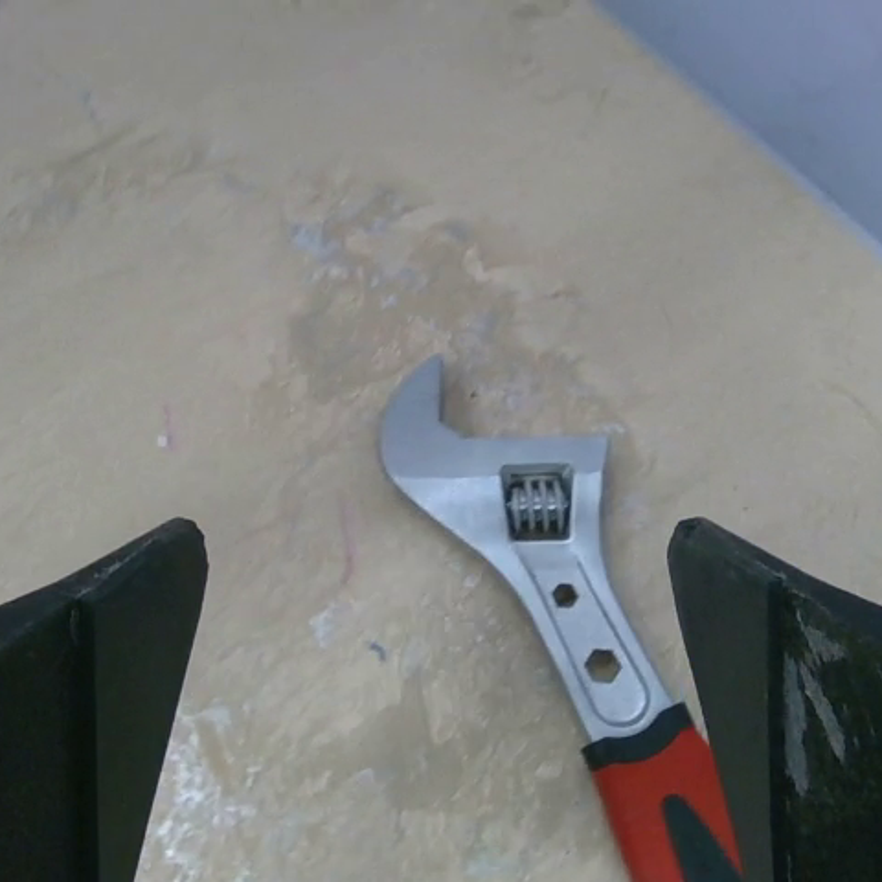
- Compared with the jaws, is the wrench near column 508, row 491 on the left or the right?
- right
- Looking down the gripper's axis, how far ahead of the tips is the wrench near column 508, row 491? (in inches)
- roughly 2.1 inches
